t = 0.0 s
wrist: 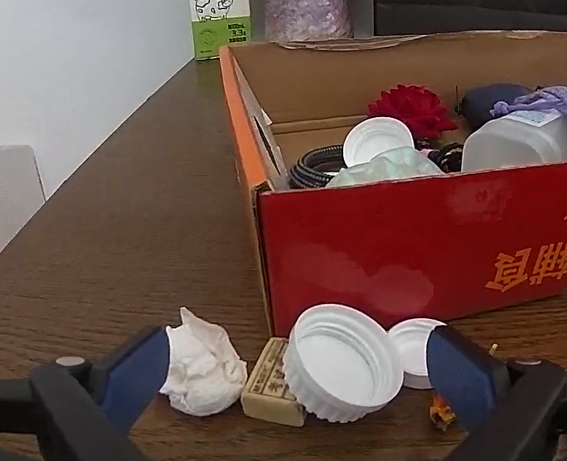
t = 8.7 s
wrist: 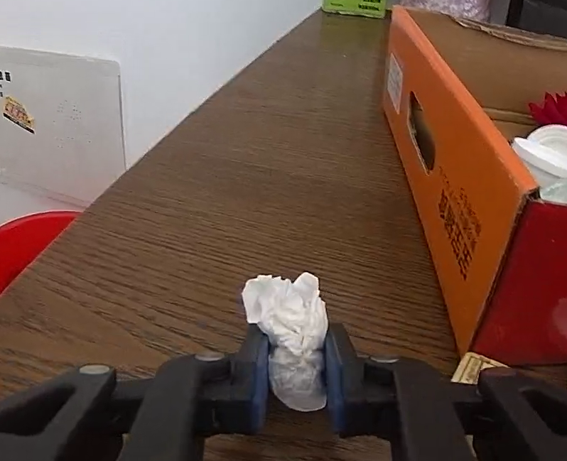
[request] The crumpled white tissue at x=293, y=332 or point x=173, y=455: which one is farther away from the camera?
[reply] the crumpled white tissue at x=293, y=332
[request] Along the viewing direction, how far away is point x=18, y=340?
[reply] 17.0 centimetres
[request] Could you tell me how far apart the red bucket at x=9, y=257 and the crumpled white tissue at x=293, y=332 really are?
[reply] 95.9 centimetres
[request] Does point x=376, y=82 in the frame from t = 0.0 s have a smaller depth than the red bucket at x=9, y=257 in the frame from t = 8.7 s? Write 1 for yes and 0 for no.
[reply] 1
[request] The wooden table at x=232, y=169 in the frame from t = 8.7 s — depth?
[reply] 27.3 centimetres
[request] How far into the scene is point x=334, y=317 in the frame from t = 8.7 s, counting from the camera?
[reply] 19.2 centimetres
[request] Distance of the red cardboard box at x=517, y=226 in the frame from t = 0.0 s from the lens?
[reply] 18.4 centimetres
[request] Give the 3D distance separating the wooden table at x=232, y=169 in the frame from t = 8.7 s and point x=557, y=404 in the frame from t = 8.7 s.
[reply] 21.5 centimetres
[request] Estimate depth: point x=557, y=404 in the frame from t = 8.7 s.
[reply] 8.1 centimetres
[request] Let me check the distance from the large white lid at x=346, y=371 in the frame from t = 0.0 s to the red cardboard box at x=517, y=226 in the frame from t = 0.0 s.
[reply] 8.4 centimetres
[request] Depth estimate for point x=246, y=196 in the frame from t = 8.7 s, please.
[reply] 25.2 centimetres
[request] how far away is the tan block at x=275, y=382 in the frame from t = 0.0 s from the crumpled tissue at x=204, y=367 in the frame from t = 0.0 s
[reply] 2.5 centimetres
